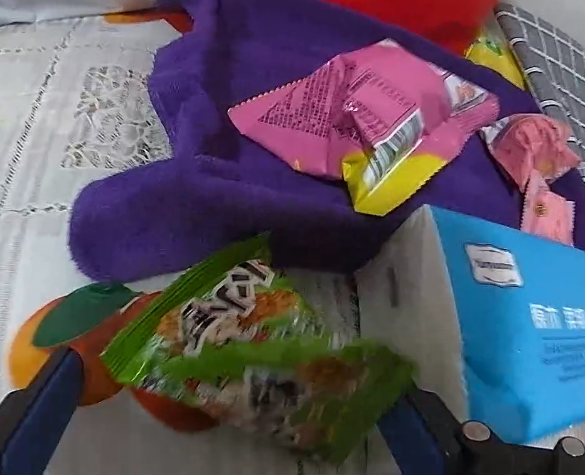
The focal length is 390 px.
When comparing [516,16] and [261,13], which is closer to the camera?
[261,13]

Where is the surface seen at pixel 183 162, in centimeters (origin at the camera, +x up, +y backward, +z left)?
(2.5, -12.0, 3.5)

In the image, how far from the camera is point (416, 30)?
0.949ft

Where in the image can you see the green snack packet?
(262, 362)

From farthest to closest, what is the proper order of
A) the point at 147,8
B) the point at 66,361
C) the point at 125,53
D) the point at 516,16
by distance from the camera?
the point at 516,16, the point at 147,8, the point at 125,53, the point at 66,361

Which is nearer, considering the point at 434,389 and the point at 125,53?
the point at 434,389

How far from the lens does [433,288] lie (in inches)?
4.68

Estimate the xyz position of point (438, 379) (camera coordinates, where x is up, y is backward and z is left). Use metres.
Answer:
(-0.042, -0.107, -0.046)

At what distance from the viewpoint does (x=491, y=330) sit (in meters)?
0.108

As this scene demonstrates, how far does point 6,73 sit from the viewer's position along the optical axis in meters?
0.163

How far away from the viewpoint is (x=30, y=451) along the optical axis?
0.062 meters

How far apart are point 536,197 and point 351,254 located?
7.31 inches

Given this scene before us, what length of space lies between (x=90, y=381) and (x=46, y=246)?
5.7cm

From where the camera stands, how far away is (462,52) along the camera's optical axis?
320 mm

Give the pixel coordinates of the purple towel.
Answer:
[231, 162]

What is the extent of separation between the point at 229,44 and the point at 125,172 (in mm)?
146

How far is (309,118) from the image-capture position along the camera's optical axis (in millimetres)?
177

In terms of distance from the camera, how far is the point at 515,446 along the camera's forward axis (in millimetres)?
70
